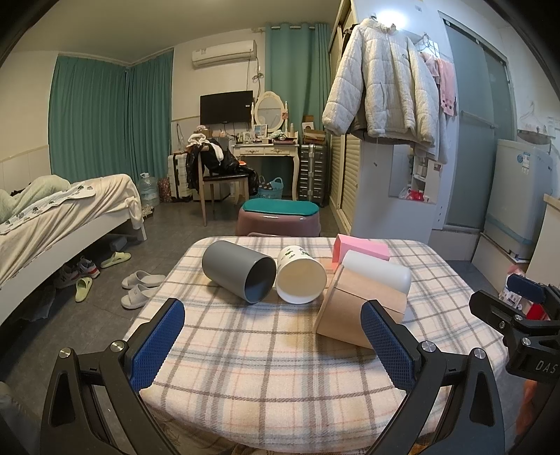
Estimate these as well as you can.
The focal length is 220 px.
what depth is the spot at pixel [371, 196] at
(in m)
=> about 1.175 m
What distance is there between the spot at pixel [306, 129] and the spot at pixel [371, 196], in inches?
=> about 55.8 in
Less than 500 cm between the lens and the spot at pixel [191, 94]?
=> yes
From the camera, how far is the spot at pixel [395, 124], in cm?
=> about 84.9 cm
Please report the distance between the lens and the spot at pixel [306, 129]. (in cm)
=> about 217.8 cm
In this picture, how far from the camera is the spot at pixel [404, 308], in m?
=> about 0.184 m
